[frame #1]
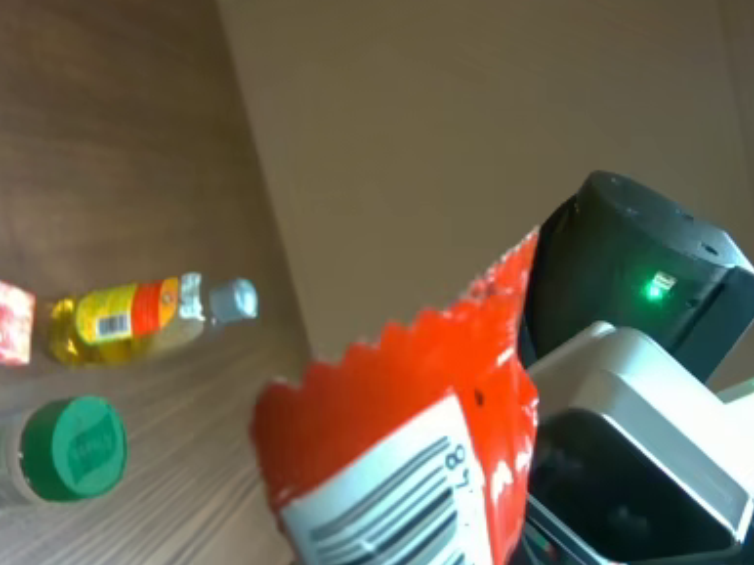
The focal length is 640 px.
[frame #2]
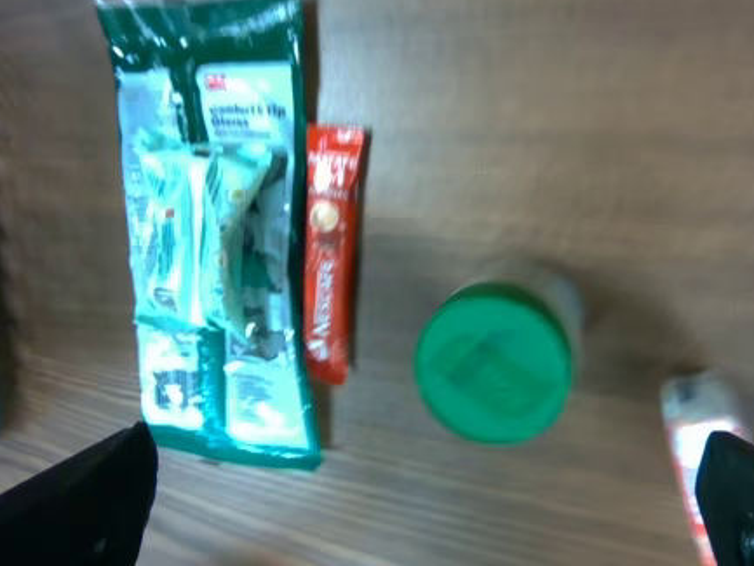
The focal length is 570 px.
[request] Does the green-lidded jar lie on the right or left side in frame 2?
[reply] right
